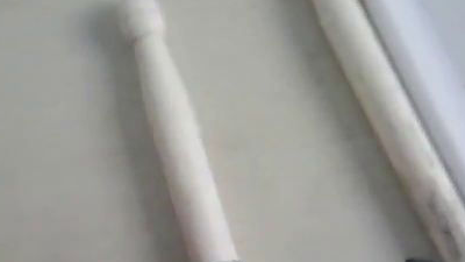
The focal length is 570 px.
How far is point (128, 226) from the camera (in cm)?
17.9
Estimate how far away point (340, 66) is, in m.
0.193
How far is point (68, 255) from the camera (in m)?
0.176
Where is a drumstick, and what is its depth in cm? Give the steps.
Position in the image: (456, 236)
Endpoints: (386, 151), (424, 131)
Apparent span = sqrt((424 - 386)**2 + (151 - 131)**2) = 43 px
Real span ~ 1.4 cm
Depth = focal length * real span / apparent span = 570 * 1.4 / 43 = 18.6 cm
